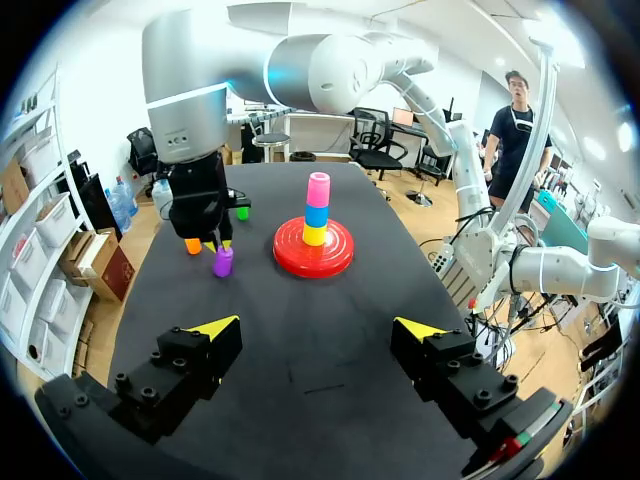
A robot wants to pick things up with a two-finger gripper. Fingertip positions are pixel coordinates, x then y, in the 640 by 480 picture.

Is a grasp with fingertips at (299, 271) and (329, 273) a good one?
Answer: No

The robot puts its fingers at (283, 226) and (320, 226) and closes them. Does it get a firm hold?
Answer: No

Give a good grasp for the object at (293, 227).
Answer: [[302, 191], [334, 192]]

